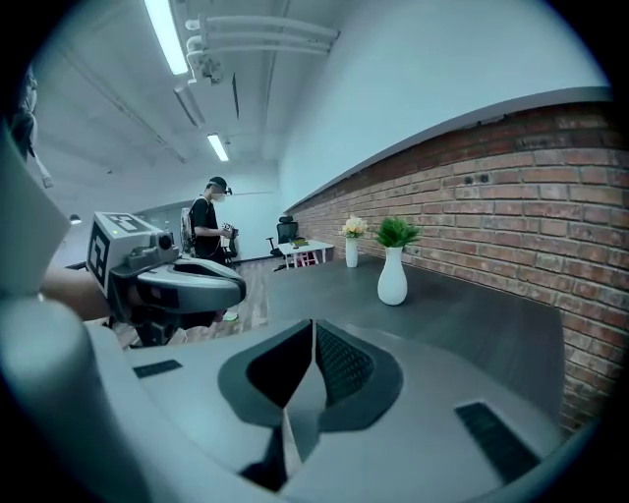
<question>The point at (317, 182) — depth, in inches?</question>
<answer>63.9 inches, roughly.</answer>
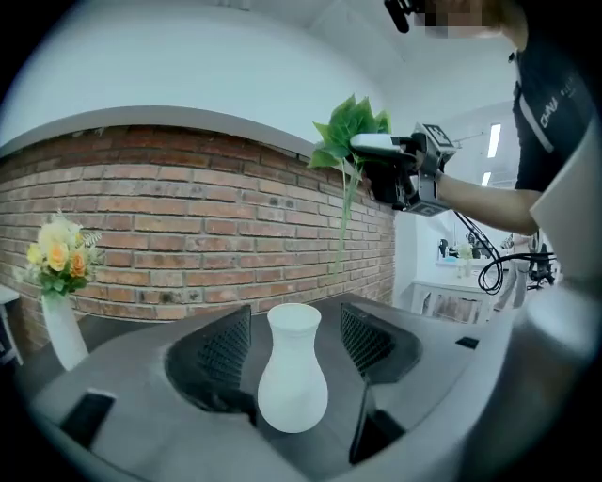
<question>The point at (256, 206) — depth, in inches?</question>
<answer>20.9 inches, roughly.</answer>
